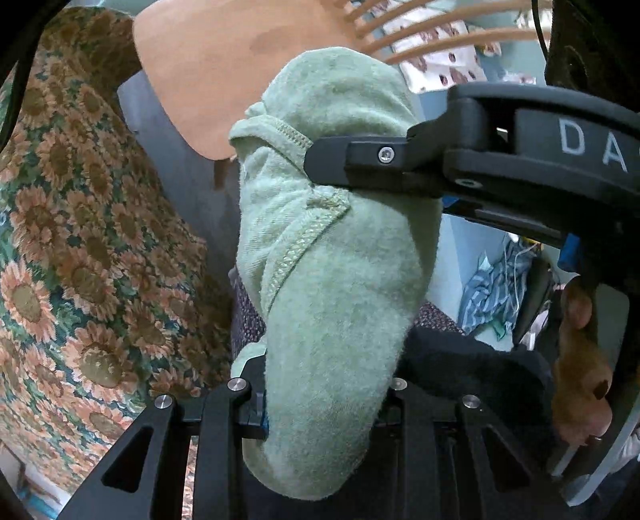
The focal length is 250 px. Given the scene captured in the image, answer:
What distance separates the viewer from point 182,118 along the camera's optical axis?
28.6cm

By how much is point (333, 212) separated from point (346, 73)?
61 millimetres

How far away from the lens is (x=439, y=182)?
6.0 centimetres

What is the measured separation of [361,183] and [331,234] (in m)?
0.019

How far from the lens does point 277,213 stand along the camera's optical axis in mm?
85

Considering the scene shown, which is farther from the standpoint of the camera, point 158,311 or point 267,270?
point 158,311

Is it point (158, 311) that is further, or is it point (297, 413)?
point (158, 311)

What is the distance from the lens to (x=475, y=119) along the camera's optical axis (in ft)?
0.135

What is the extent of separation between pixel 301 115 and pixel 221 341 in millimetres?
417

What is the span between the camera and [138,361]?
0.621ft

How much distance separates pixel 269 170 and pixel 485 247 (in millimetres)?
769

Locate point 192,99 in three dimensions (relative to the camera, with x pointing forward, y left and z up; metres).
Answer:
(0.277, 0.195, 0.271)

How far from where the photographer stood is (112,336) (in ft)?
0.554

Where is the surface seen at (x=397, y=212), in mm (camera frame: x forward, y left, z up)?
(73, -25, 19)

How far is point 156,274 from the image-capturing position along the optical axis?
31.1 cm

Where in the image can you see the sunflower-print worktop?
[80,240]

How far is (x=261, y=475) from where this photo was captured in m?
0.073

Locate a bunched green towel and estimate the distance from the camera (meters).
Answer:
[332,280], 0.073 meters
